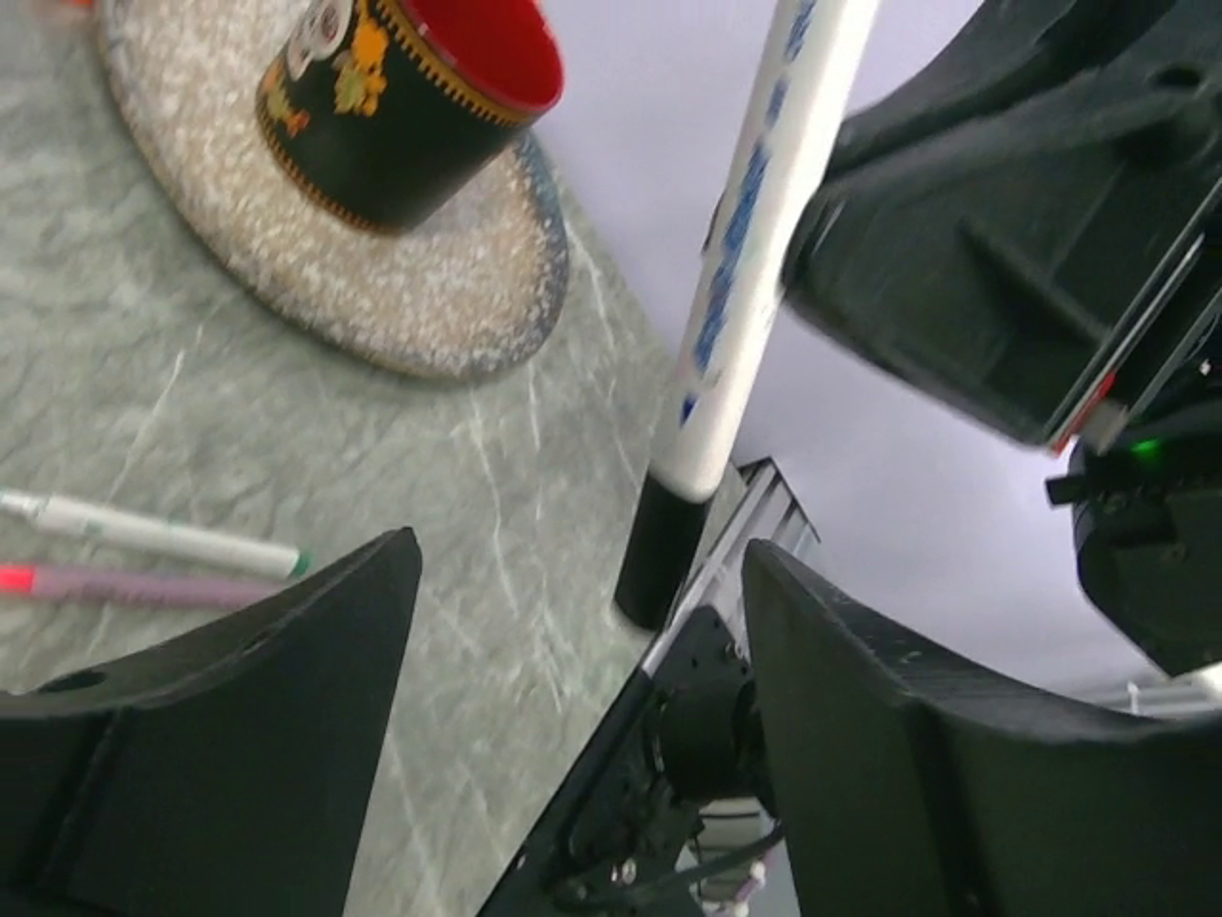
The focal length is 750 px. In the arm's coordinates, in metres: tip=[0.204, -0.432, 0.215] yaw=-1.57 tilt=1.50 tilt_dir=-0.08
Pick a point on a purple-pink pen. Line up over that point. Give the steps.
Purple-pink pen: pixel (52, 583)
Spot straight below the gripper: (183, 715)
Error right in the image ≈ -0.054 m
Error up in the image ≈ 0.030 m
Image right, in the arm's axes = (cos(yaw), sin(yaw)) = (cos(-1.57), sin(-1.57)) = (0.001, -1.000)
Image up, in the arm's axes = (-sin(yaw), cos(yaw)) = (1.000, 0.001)
Move = error right × image right + error up × image up = -0.054 × (0.001, -1.000) + 0.030 × (1.000, 0.001) = (0.030, 0.054) m
Goal = tip + move = (0.204, -0.432) + (0.030, 0.054) = (0.234, -0.378) m
Distance to move = √(0.030² + 0.054²) = 0.062 m
Lined up before the move (within 0.02 m)? 0.062 ≥ 0.02, so no
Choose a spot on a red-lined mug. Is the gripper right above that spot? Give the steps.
Red-lined mug: pixel (392, 100)
Spot straight below the gripper: (183, 715)
Error right in the image ≈ -0.028 m (measured in the arm's xy plane; from this camera angle, the point appears right of the landing spot)
Error up in the image ≈ 0.234 m
Image right, in the arm's axes = (cos(yaw), sin(yaw)) = (cos(-1.57), sin(-1.57)) = (0.001, -1.000)
Image up, in the arm's axes = (-sin(yaw), cos(yaw)) = (1.000, 0.001)
Move = error right × image right + error up × image up = -0.028 × (0.001, -1.000) + 0.234 × (1.000, 0.001) = (0.234, 0.028) m
Goal = tip + move = (0.204, -0.432) + (0.234, 0.028) = (0.438, -0.404) m
Distance to move = √(0.234² + 0.028²) = 0.236 m
Lined up (within 0.02 m)? 0.236 ≥ 0.02, so no
